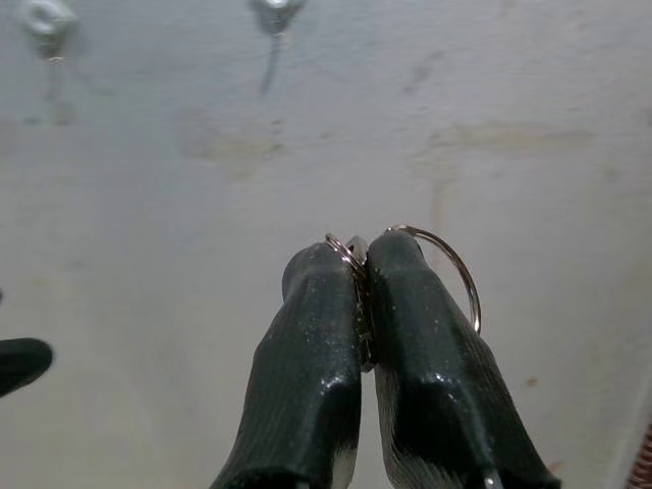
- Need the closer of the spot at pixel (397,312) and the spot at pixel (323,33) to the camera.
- The nearer one is the spot at pixel (397,312).
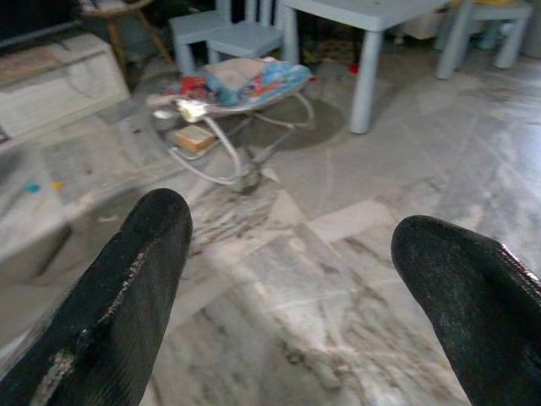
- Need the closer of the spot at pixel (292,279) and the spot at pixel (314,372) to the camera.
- The nearer one is the spot at pixel (314,372).
